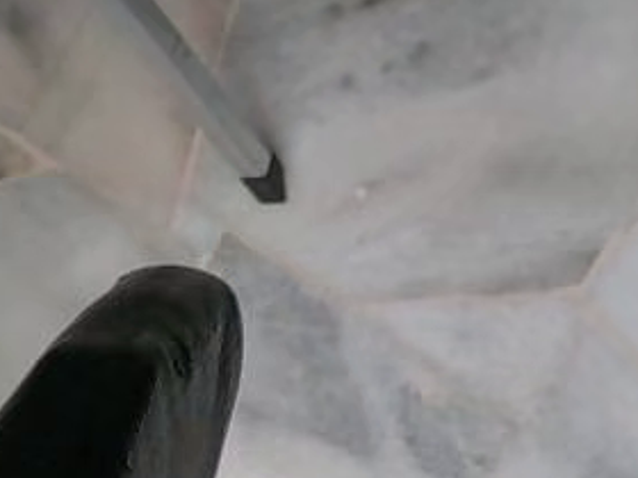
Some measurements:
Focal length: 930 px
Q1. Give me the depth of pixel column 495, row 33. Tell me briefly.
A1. Estimated at 61.6 centimetres.

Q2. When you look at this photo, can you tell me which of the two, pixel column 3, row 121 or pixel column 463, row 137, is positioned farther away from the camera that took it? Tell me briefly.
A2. That would be pixel column 3, row 121.

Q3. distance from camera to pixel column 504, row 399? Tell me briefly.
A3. About 64.2 centimetres from the camera.

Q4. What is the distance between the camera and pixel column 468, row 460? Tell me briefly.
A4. Looks like 65.8 centimetres.

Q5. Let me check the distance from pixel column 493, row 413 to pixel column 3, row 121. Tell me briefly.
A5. Just about 46.1 centimetres.

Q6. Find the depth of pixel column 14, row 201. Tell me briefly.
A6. Approximately 79.1 centimetres.

